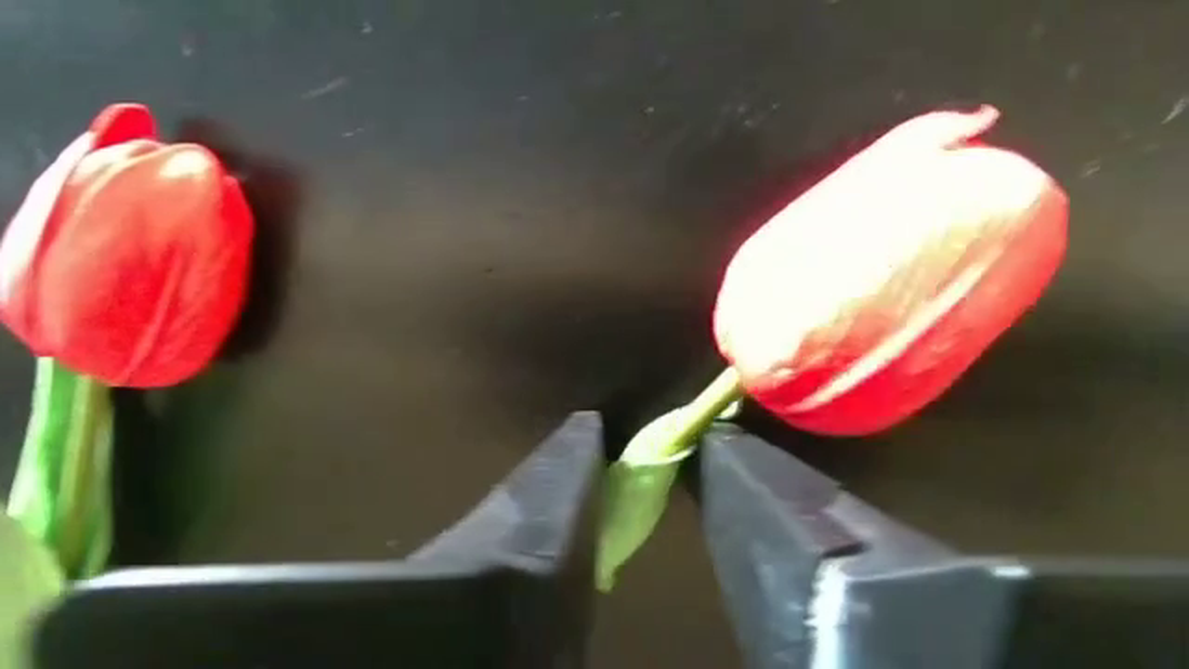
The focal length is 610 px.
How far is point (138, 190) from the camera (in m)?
0.10
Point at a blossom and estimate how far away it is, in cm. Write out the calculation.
Location: (888, 279)
Edge pixels: (751, 395), (1027, 160)
Size in the image = sqrt((1027 - 751)^2 + (395 - 160)^2) = 362 px
True size: about 4.7 cm
Distance = focal length * true size / size in the image = 610 * 4.7 / 362 = 7.9 cm
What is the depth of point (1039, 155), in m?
0.09
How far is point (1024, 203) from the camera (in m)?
0.07
